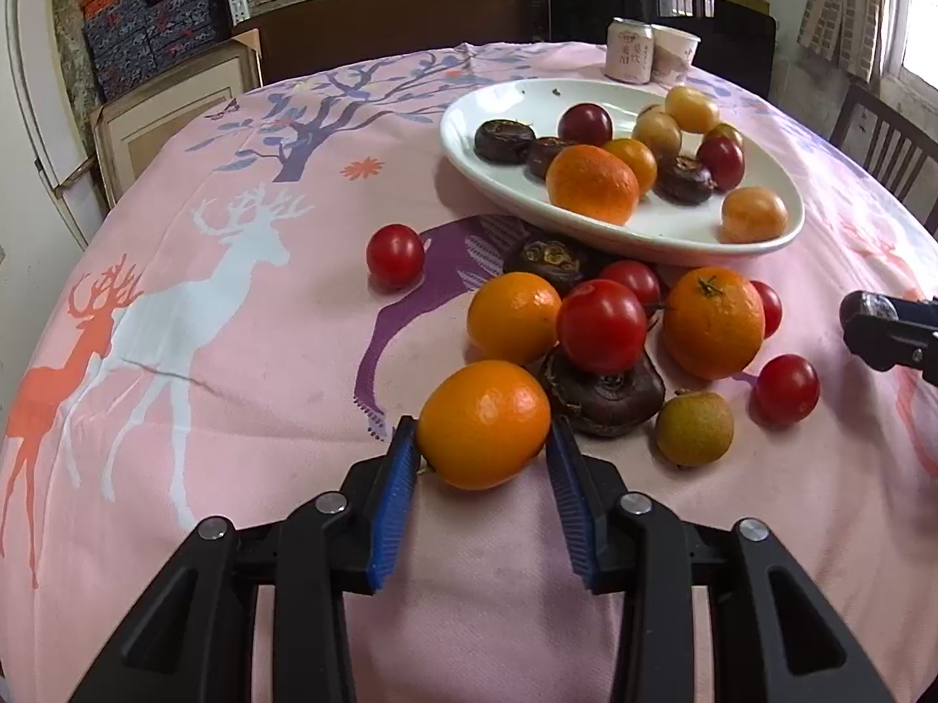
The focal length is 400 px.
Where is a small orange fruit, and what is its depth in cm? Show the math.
Location: (482, 428)
Edges: (433, 468), (535, 380)
Span in pixels = √((535 - 433)² + (468 - 380)²) = 135 px
Actual span ≈ 3.9 cm
Distance = focal length × actual span / span in pixels = 400 × 3.9 / 135 = 11.6 cm
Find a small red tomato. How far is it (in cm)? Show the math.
Location: (395, 247)
Edges: (368, 265), (422, 247)
Span in pixels = √((422 - 368)² + (265 - 247)²) = 57 px
Actual span ≈ 2.6 cm
Distance = focal length × actual span / span in pixels = 400 × 2.6 / 57 = 18.2 cm
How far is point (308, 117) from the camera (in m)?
0.368
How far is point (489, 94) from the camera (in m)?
0.287
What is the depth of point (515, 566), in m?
0.110
